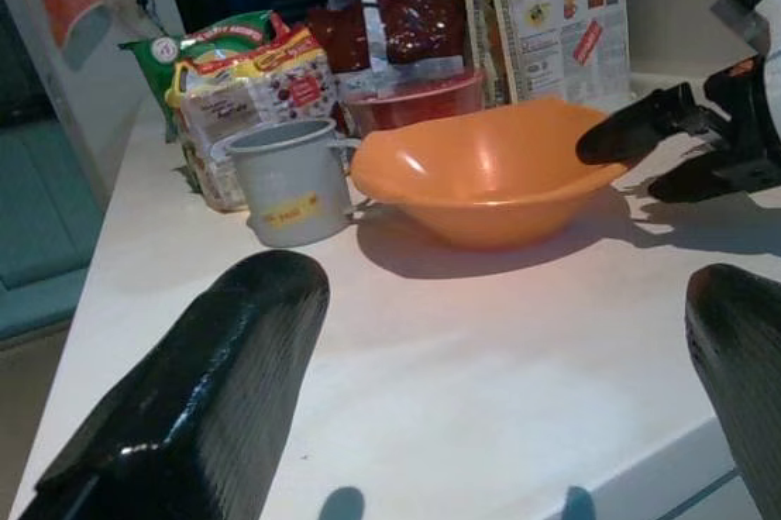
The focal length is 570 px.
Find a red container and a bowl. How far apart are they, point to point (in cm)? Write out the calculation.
Red container: at (456, 95), depth ≈ 47.0 cm
Bowl: at (496, 178), depth ≈ 42.1 cm
Difference across the image ≈ 7.9 cm
Depth difference = 47.0 - 42.1 = 4.9 cm
Straight-line distance = sqrt(difference across the image^2 + depth difference^2) = sqrt(7.9^2 + 4.9^2) = 9.3 cm
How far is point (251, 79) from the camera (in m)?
0.498
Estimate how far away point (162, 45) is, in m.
0.548
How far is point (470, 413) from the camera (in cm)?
22.8
